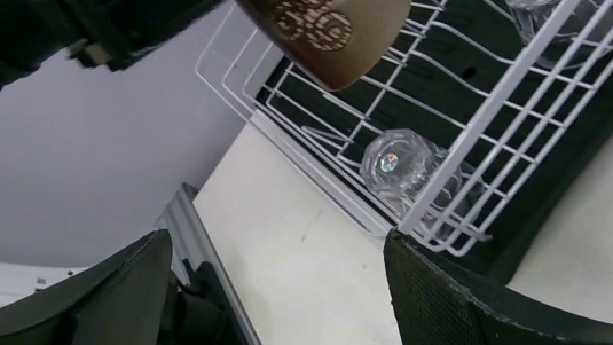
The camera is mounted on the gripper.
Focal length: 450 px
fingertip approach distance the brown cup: 11 cm.
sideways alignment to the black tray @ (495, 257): 15 cm right.
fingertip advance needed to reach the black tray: 7 cm.
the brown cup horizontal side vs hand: Right.
